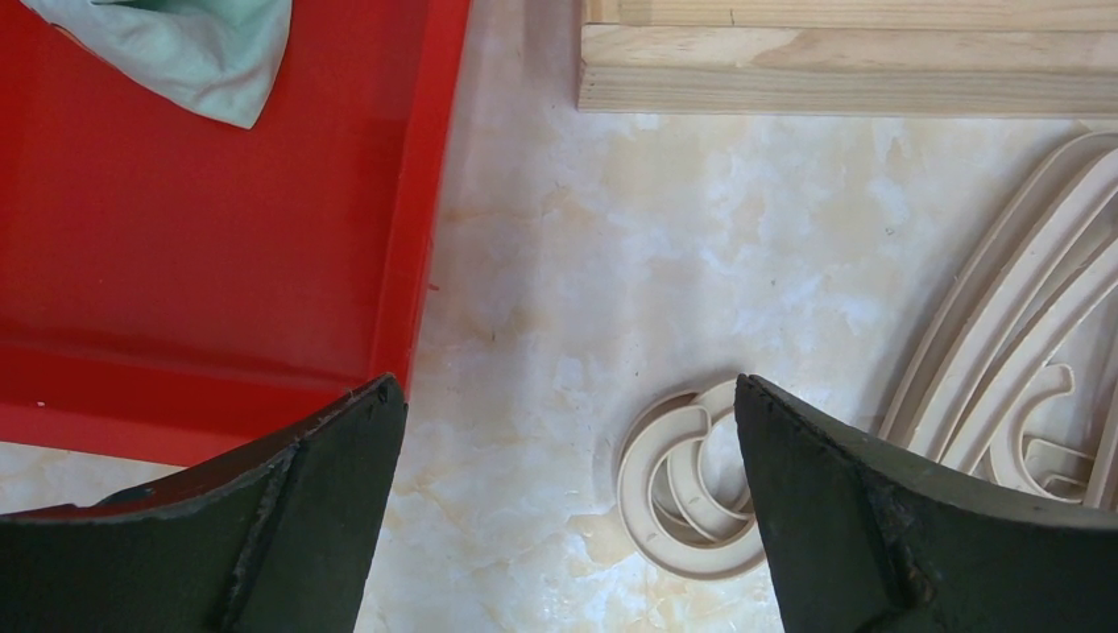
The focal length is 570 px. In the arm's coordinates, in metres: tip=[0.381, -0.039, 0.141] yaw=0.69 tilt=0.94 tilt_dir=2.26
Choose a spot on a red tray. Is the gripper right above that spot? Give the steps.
Red tray: pixel (215, 247)
Going straight down, the gripper lands at: (567, 375)
Gap right in the picture ≈ -0.166 m
Gap up in the picture ≈ 0.059 m
Picture right, in the arm's axes = (cos(yaw), sin(yaw)) = (cos(0.69), sin(0.69)) = (0.771, 0.637)
Picture up, in the arm's axes = (-sin(yaw), cos(yaw)) = (-0.637, 0.771)
Move = gap right × picture right + gap up × picture up = -0.166 × (0.771, 0.637) + 0.059 × (-0.637, 0.771) = (-0.166, -0.060) m
Target = tip + move = (0.381, -0.039) + (-0.166, -0.060) = (0.215, -0.099) m
Distance to move = √((-0.166)² + (-0.060)²) = 0.177 m
Lined up (within 0.02 m)? 0.177 ≥ 0.02, so no
